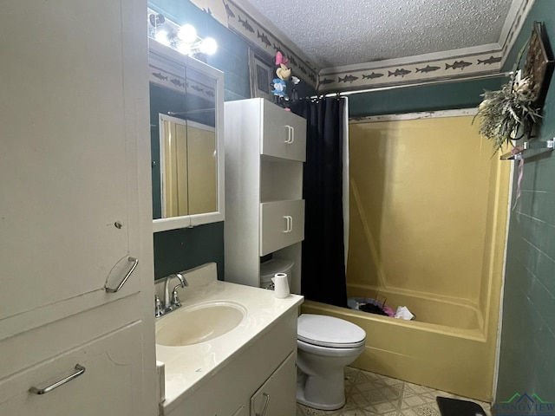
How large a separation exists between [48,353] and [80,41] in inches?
21.1

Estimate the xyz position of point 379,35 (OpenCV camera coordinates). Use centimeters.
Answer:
(72, -122, 217)

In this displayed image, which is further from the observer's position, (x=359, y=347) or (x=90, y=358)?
(x=359, y=347)

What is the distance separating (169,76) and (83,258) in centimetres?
95

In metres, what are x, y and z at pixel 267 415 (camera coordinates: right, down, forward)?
(-0.04, 0.85, 1.26)

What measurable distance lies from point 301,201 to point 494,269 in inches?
50.2

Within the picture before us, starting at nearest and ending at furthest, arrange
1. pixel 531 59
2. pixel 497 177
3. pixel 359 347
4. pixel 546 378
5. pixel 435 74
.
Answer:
pixel 546 378 → pixel 531 59 → pixel 359 347 → pixel 497 177 → pixel 435 74

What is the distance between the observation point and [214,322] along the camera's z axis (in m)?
1.40

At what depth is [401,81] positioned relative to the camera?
263cm

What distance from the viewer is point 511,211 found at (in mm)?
1662

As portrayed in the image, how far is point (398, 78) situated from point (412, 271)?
1.70 meters

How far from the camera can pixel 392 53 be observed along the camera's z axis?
249cm

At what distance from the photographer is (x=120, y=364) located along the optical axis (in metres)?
0.64

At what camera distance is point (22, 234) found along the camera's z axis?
48 centimetres

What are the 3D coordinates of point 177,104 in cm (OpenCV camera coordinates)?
(-42, -44, 130)

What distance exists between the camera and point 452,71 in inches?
97.3

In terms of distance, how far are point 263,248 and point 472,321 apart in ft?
6.40

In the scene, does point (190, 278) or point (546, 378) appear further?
point (190, 278)

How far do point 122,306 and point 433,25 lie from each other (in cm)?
241

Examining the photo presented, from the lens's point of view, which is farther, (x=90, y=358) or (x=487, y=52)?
(x=487, y=52)

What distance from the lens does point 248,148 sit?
5.41 feet

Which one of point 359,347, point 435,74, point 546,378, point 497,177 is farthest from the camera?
point 435,74

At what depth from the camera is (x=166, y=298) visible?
132 cm
